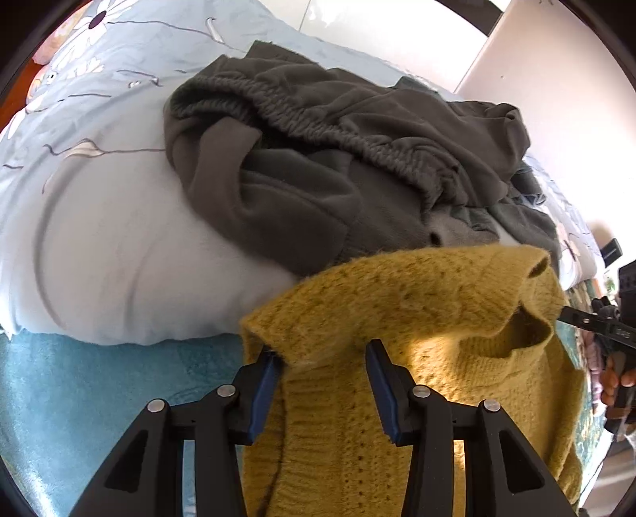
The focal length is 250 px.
[request] Checking: how far is the elastic waistband seen at (318, 129) from my camera right now?
[reply] approx. 5.3 inches
[request] How far from the camera would you say the mustard-yellow knit sweater seen at (417, 318) is?
[reply] approx. 4.1 inches
[request] What's the depth to the spot at pixel (317, 425)?
[reply] approx. 4.1 inches
[request] How far does the spot at pixel (323, 308) lie from the point of view of this shot?
[reply] approx. 3.8 inches
[request] Estimate the distance between the camera and the spot at pixel (324, 266).
[reply] approx. 4.5 inches
[request] Please tell me the depth of the spot at pixel (273, 339) as seen from the camera.
[reply] approx. 3.6 inches
